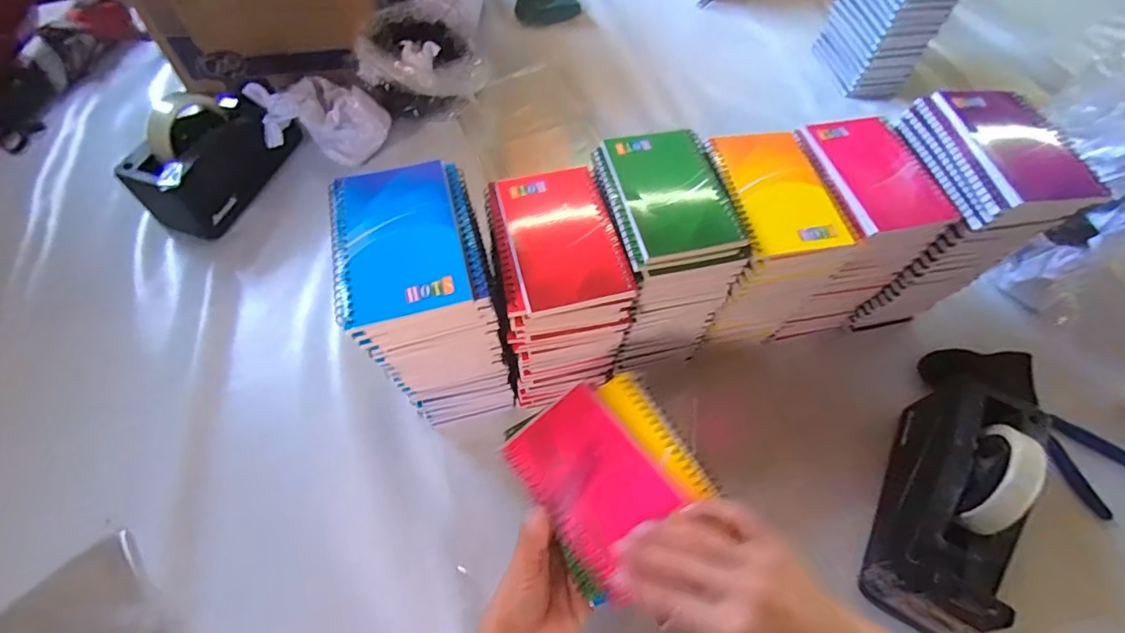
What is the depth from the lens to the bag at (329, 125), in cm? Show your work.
Opposite edges: (241, 90), (391, 126)
Real span across the line of sight ≈ 19.7 cm
Span in the image = √((391 − 241)² + (126 − 90)²) = 154 px
Focal length ≈ 500 px
Depth = focal length × real span ÷ span in the image = 500 × 19.7 ÷ 154 = 64.0 cm
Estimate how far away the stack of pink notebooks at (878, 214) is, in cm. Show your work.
Opposite edges: (842, 120), (842, 325)
Real span across the line of sight ≈ 21.3 cm
Span in the image = 325 − 120 = 205 px
Depth = focal length × real span ÷ span in the image = 500 × 21.3 ÷ 205 = 52.0 cm
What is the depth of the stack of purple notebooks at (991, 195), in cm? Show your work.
Opposite edges: (849, 324), (1096, 174)
Real span across the line of sight ≈ 29.5 cm
Span in the image = √((1096 − 849)² + (324 − 174)²) = 289 px
Depth = focal length × real span ÷ span in the image = 500 × 29.5 ÷ 289 = 51.0 cm
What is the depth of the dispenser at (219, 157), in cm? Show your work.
Opposite edges: (253, 102), (156, 220)
Real span across the line of sight ≈ 18.2 cm
Span in the image = √((253 − 156)² + (220 − 102)²) = 153 px
Depth = focal length × real span ÷ span in the image = 500 × 18.2 ÷ 153 = 59.5 cm
